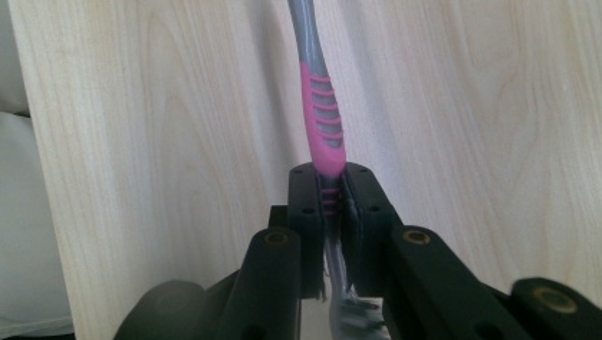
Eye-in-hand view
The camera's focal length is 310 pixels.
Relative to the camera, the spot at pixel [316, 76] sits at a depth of 0.092 m.
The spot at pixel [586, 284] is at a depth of 0.169 m.
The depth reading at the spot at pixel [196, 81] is 0.162 m.
